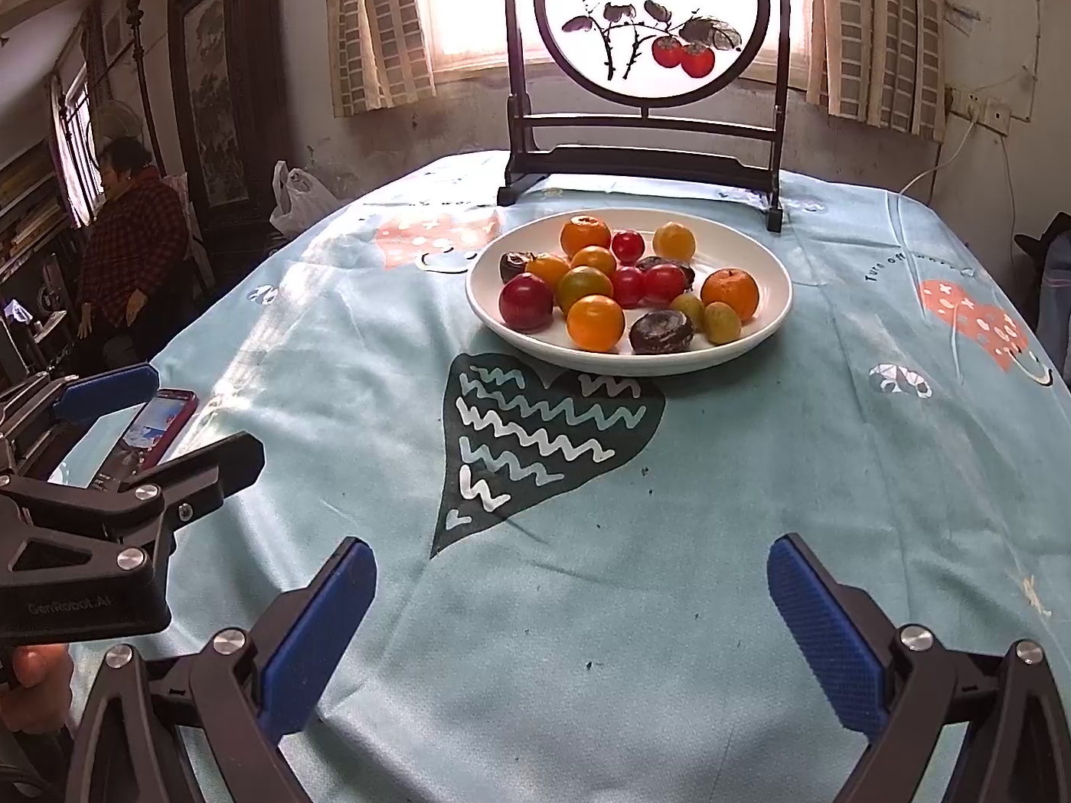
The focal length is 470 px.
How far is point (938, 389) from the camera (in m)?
0.260
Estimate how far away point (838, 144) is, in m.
0.910
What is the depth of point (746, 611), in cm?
18.8
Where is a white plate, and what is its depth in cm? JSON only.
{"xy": [723, 246], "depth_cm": 41.0}
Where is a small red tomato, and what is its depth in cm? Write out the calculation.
Pixel: (527, 301)
Edges: (498, 302), (553, 302)
Size in the image = 553 - 498 = 55 px
True size ≈ 3.9 cm
Depth = focal length · true size / size in the image = 470 · 3.9 / 55 = 33.3 cm
